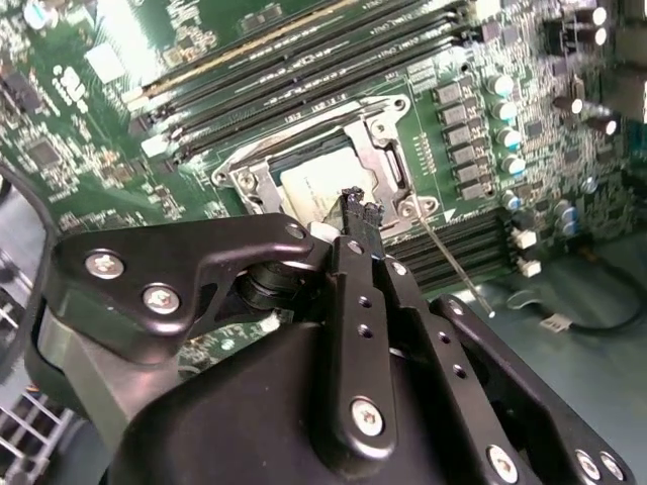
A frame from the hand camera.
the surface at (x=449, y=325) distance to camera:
104 mm
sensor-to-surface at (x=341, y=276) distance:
103 mm
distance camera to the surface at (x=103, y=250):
75 mm
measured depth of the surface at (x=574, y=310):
203 mm
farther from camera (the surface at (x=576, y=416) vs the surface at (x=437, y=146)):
the surface at (x=437, y=146)
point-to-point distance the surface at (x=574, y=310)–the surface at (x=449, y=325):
138 mm
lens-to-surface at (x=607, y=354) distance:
181 mm
